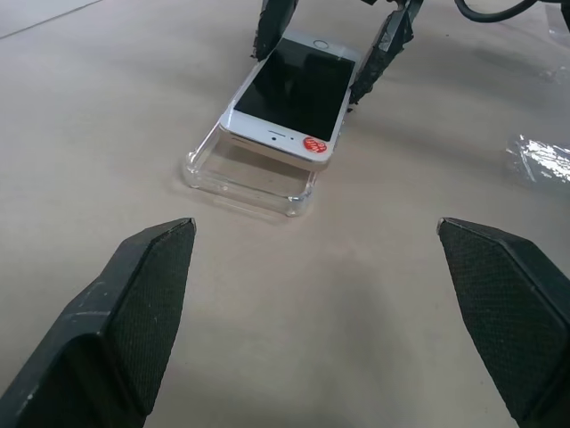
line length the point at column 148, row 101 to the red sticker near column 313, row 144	9 centimetres
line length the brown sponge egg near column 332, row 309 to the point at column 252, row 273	not in the image
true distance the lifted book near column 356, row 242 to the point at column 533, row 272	not visible
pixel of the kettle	kettle not found
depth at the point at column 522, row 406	7 centimetres
